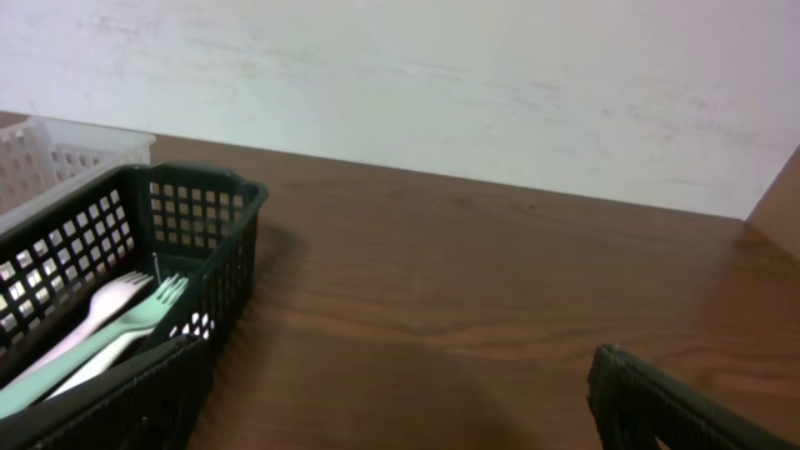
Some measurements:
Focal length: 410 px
gripper lateral delta to the white basket at <56, 151> (millimetres; positive means left): 324
the white plastic utensil at <109, 354> left or right of hand: left
hand move to the fork at <23, 391> (millimetres; use signs: + is left and down and forward): 220, 117, 100
finger-to-black basket at <159, 220> gap (millimetres): 335
the white basket at <56, 151> distance from lens (millimetres): 381
forward end effector travel left to the white plastic utensil at <109, 354> (millimetres): 131
